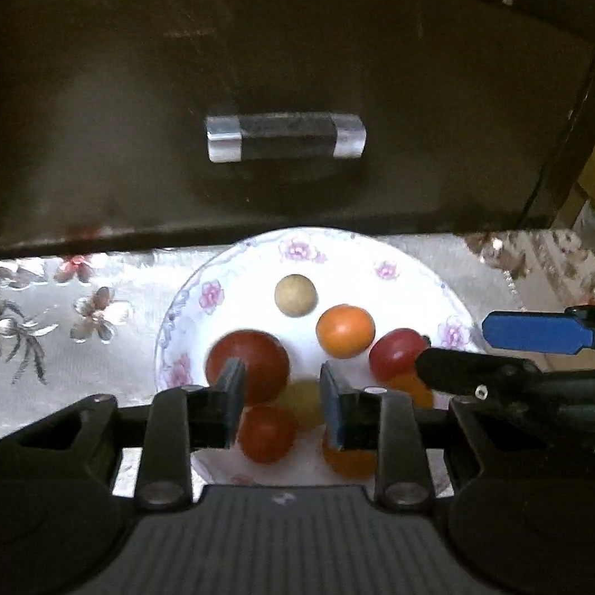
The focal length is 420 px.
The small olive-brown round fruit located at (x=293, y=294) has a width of 1.0 inches.
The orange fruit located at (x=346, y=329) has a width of 1.3 inches.
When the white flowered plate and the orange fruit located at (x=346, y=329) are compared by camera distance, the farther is the white flowered plate.
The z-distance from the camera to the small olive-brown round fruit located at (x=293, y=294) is 9.5 inches.
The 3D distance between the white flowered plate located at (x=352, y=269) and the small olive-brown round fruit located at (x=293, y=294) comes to 1.9 inches.
